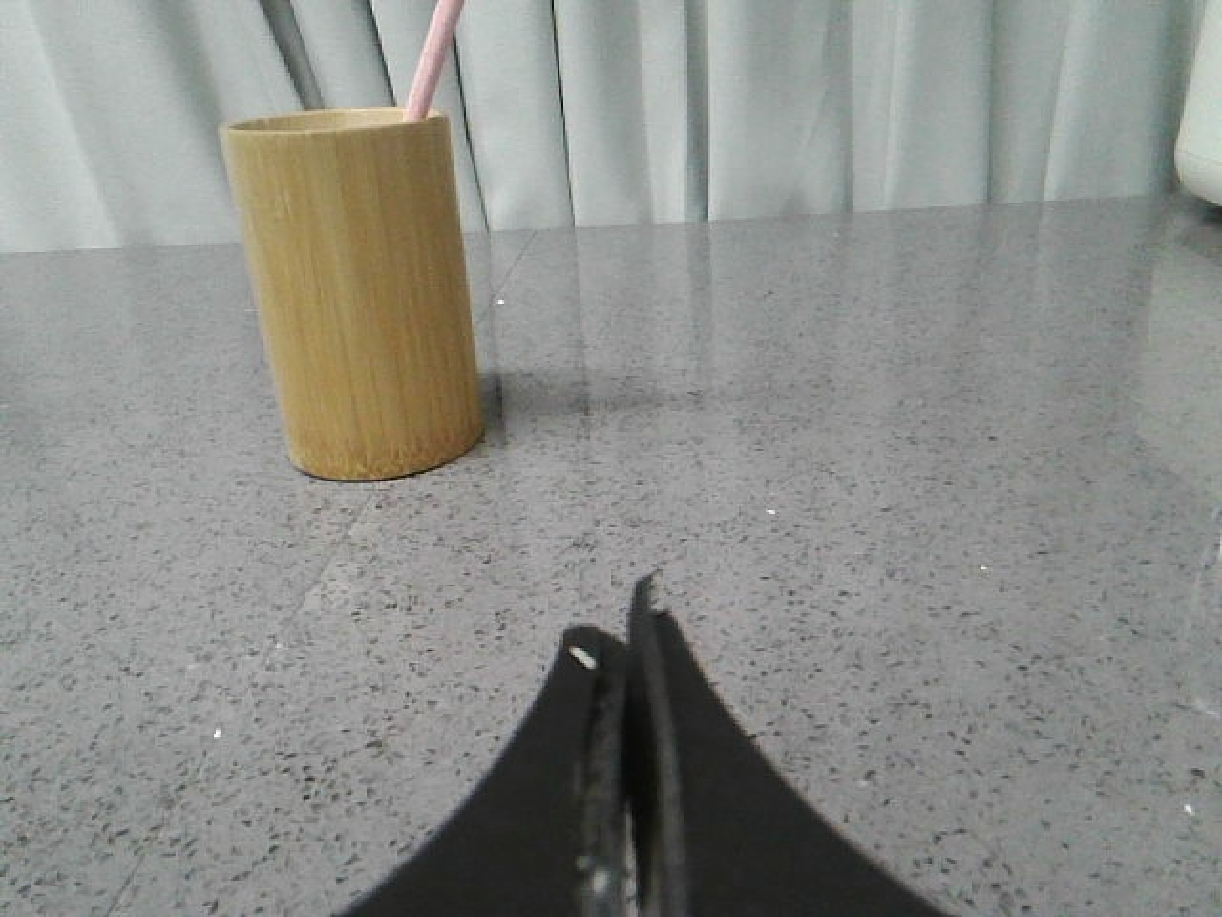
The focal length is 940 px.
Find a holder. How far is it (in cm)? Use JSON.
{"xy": [359, 293], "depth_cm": 33.4}
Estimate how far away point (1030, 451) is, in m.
0.352
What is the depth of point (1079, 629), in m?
0.256
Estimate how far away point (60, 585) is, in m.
0.313
